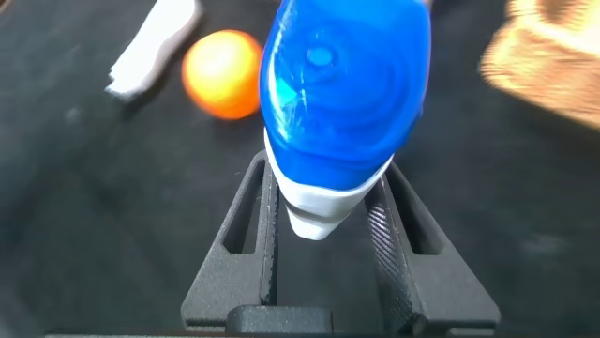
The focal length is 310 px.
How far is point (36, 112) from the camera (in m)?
0.40
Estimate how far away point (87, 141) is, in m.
0.36
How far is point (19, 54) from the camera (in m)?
0.45
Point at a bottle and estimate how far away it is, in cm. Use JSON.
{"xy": [344, 67], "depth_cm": 5.5}
